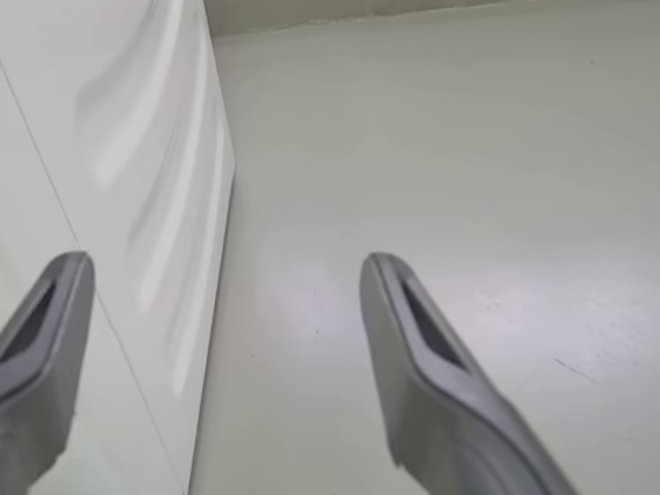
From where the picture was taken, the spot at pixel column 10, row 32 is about 10.1 inches away.
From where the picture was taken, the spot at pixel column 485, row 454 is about 3.1 inches away.
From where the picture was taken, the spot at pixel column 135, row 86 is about 16.8 inches away.
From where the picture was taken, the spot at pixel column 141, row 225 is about 16.7 inches away.
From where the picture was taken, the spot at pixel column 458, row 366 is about 3.7 inches away.
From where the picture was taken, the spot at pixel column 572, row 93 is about 35.0 inches away.
